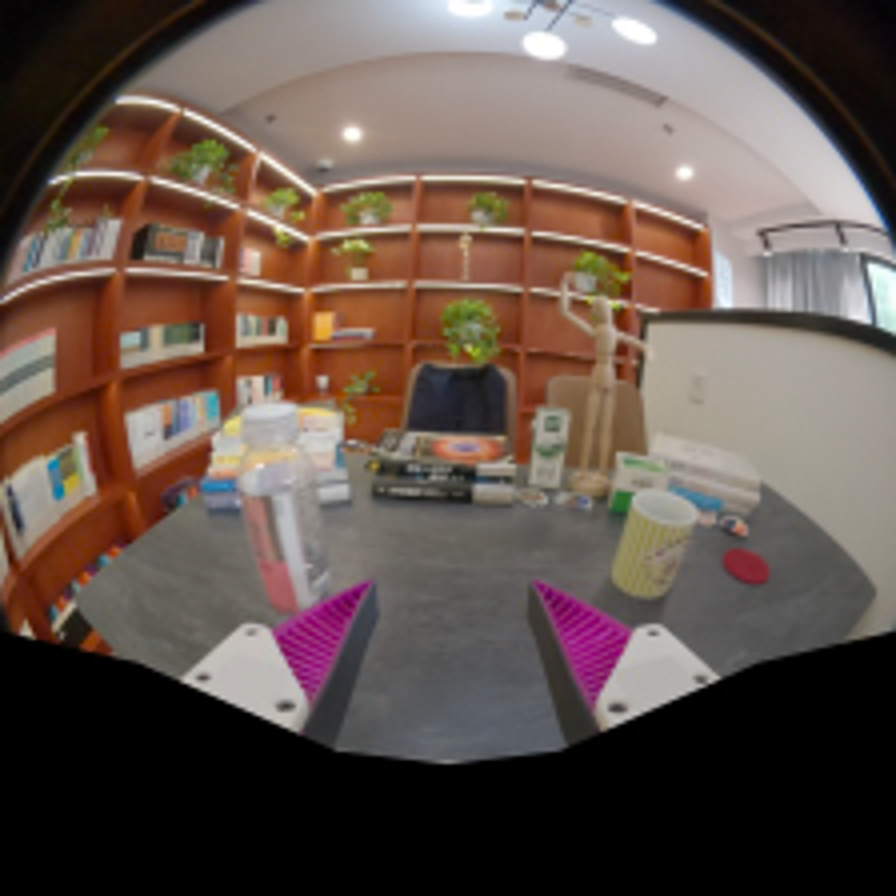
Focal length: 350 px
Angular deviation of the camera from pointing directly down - 72 deg
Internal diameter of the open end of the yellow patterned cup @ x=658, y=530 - 7.2 cm
